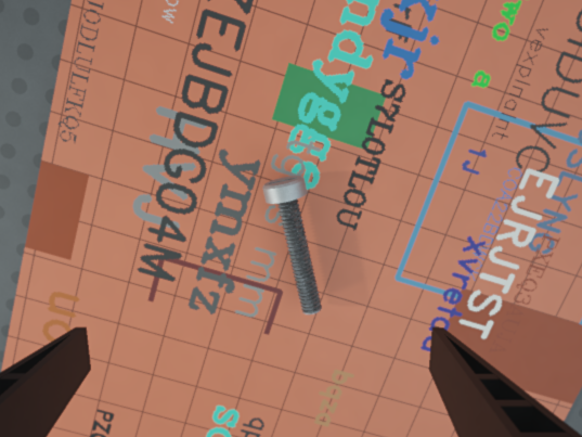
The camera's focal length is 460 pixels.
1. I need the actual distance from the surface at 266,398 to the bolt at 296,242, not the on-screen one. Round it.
4 inches.
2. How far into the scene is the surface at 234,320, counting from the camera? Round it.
11 inches.
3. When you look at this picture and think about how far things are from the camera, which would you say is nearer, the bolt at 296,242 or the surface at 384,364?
The bolt at 296,242.
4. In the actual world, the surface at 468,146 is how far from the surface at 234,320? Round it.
7 inches.
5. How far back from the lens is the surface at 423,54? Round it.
9 inches.
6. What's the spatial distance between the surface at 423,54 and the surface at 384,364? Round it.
7 inches.
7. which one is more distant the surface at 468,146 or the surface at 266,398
The surface at 266,398.
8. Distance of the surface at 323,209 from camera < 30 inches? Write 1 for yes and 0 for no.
1
